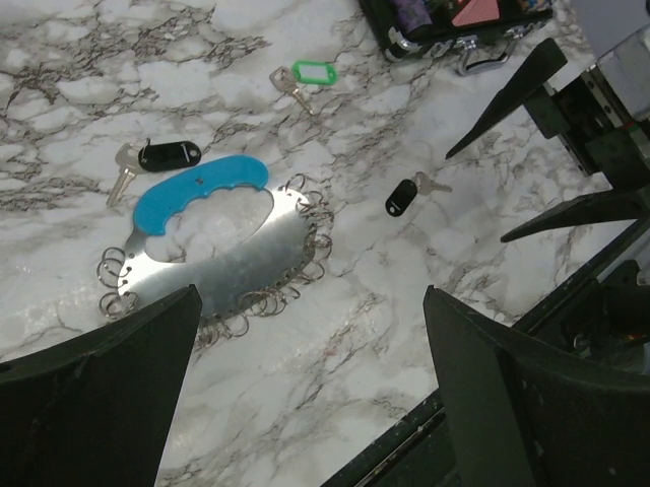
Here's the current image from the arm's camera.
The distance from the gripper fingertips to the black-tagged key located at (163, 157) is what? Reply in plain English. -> That's about 22.6 centimeters.
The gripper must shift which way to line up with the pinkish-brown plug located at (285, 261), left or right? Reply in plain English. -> This image doesn't seem to have a pinkish-brown plug in it.
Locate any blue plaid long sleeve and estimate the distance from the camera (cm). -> No blue plaid long sleeve in view, so I can't say.
